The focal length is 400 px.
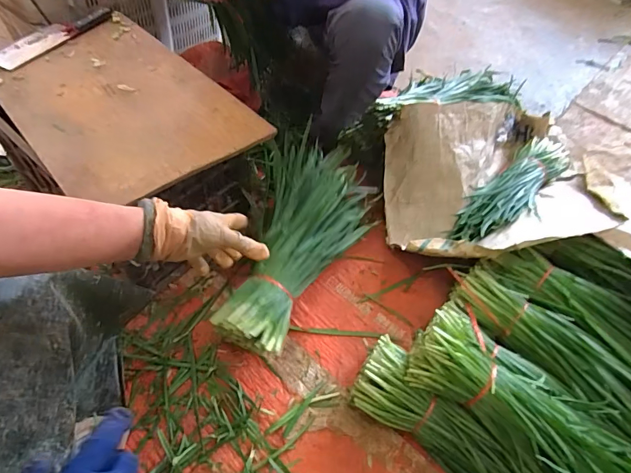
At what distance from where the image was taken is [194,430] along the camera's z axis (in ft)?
2.159

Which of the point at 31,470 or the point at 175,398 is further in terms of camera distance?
the point at 175,398

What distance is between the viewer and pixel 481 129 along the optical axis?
0.941m

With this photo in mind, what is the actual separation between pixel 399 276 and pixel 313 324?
0.225 m

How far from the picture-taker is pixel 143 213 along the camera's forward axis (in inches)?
15.81

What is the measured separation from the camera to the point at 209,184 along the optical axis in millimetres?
770

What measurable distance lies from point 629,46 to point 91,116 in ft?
6.798

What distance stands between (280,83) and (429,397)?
81.2cm

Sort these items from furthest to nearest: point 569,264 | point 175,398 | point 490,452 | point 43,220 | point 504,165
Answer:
point 504,165 → point 569,264 → point 175,398 → point 490,452 → point 43,220

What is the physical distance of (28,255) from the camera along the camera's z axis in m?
0.323

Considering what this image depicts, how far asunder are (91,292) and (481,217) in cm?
77.7

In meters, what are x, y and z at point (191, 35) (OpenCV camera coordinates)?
(-0.395, -0.637, 1.243)

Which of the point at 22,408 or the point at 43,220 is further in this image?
the point at 22,408

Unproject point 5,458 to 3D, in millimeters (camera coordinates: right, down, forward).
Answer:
(-312, 223, 384)

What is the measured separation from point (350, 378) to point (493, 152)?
680 mm

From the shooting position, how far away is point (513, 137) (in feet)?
3.744

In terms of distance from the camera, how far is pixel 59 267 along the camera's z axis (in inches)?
13.72

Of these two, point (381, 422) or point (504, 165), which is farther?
point (504, 165)

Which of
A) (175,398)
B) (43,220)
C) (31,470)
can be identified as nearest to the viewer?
(31,470)

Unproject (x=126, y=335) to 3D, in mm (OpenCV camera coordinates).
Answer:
(-363, 189, 741)

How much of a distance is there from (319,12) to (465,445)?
819 millimetres

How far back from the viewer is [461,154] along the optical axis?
2.996 feet

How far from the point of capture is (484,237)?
34.05 inches
